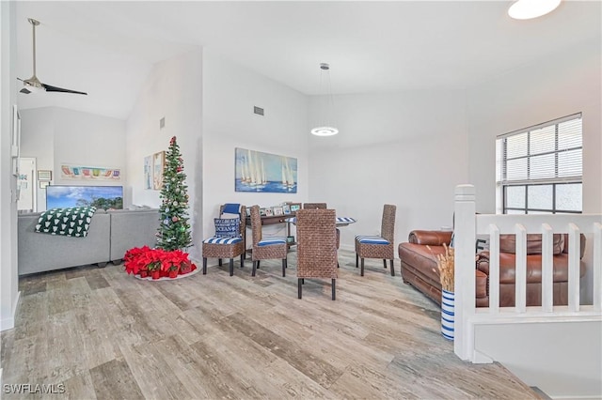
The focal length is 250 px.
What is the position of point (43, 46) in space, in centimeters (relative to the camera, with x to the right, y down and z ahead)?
(-453, -271, 436)

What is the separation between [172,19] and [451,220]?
5.05 meters

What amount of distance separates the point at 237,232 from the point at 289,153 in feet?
7.25

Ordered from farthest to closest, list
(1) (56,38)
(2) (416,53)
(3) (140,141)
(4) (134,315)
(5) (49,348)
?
1. (3) (140,141)
2. (1) (56,38)
3. (2) (416,53)
4. (4) (134,315)
5. (5) (49,348)

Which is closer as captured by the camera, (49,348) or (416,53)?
(49,348)

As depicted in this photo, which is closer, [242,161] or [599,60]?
[599,60]

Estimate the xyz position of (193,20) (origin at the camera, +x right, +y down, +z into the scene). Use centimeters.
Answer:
(-139, -233, 320)

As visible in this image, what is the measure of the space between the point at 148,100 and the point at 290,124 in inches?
135

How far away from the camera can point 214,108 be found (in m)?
4.11

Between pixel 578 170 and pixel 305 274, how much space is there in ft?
10.8

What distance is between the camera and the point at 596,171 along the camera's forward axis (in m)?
2.58

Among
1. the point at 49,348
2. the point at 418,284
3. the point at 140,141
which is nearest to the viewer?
the point at 49,348

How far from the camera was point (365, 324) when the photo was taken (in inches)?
85.1

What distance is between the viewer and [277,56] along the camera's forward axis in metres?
3.94

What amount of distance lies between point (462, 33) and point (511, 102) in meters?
1.36

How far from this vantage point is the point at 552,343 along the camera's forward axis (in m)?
1.71

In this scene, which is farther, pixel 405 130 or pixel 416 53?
pixel 405 130

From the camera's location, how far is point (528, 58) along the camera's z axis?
322 cm

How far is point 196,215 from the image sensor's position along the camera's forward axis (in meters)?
4.12

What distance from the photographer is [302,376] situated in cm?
154

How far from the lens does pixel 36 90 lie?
3896 millimetres

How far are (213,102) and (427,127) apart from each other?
3.70 meters

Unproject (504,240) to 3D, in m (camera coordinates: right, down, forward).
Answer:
(1.97, 0.40, 2.40)
